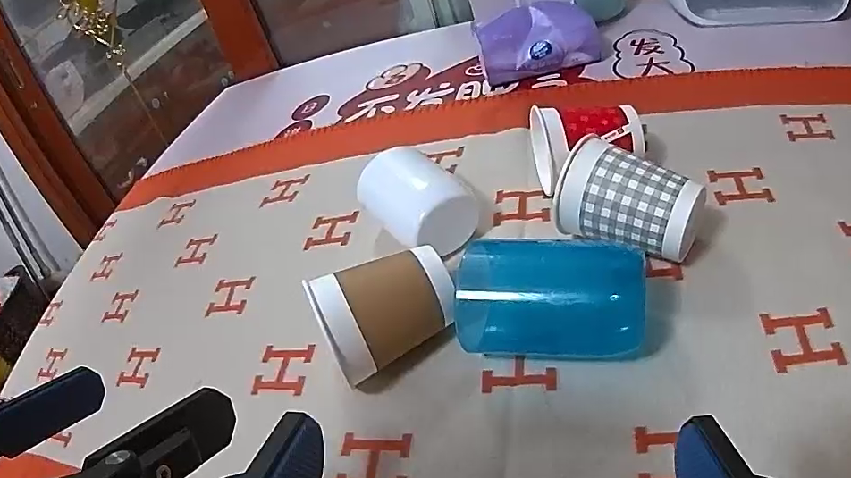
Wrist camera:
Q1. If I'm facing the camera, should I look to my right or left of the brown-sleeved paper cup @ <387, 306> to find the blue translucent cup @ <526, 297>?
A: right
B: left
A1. B

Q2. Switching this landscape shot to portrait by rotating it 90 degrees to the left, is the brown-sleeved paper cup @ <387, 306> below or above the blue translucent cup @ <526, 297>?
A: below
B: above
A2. A

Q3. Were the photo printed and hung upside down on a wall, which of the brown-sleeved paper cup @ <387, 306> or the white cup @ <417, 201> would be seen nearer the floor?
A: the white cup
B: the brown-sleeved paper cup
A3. A

